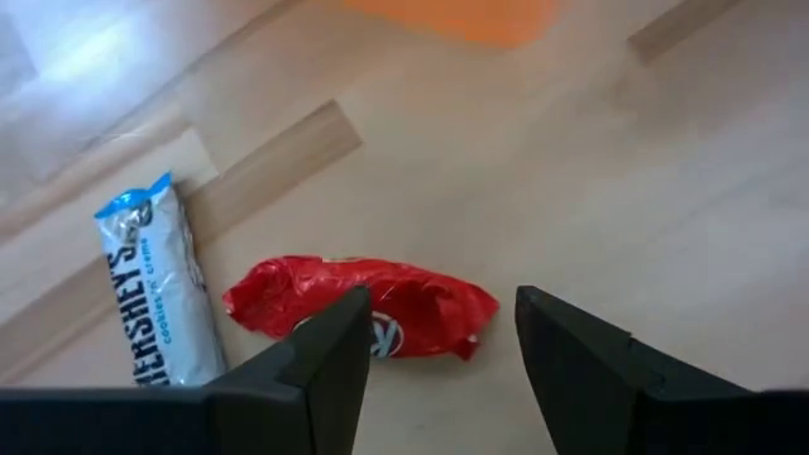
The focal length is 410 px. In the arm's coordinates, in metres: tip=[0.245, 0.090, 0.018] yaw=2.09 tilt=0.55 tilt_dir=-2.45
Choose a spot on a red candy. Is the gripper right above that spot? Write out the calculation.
Red candy: pixel (424, 306)
Spot straight below the gripper: (447, 303)
Offset right in the picture ~ -0.007 m
Offset up in the picture ~ 0.000 m
Picture right, in the arm's axes = (cos(yaw), sin(yaw)) = (cos(2.09), sin(2.09)) = (-0.496, 0.868)
Picture up, in the arm's axes = (-sin(yaw), cos(yaw)) = (-0.868, -0.496)
Move = offset right * picture right + offset up * picture up = -0.007 * (-0.496, 0.868) + 0.000 * (-0.868, -0.496) = (0.003, -0.006) m
Goal = tip + move = (0.245, 0.090) + (0.003, -0.006) = (0.248, 0.084) m
Length of the move = sqrt(0.003**2 + (-0.006)**2) = 0.007 m
Lined up (within 0.02 m)? 0.007 < 0.02, so yes
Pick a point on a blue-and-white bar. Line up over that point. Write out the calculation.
Blue-and-white bar: pixel (153, 297)
Spot straight below the gripper: (447, 303)
Offset right in the picture ~ -0.099 m
Offset up in the picture ~ 0.002 m
Picture right, in the arm's axes = (cos(yaw), sin(yaw)) = (cos(2.09), sin(2.09)) = (-0.496, 0.868)
Picture up, in the arm's axes = (-sin(yaw), cos(yaw)) = (-0.868, -0.496)
Move = offset right * picture right + offset up * picture up = -0.099 * (-0.496, 0.868) + 0.002 * (-0.868, -0.496) = (0.047, -0.087) m
Goal = tip + move = (0.245, 0.090) + (0.047, -0.087) = (0.292, 0.003) m
Length of the move = sqrt(0.047**2 + (-0.087)**2) = 0.099 m
Lined up already (within 0.02 m)? 0.099 >= 0.02, so no
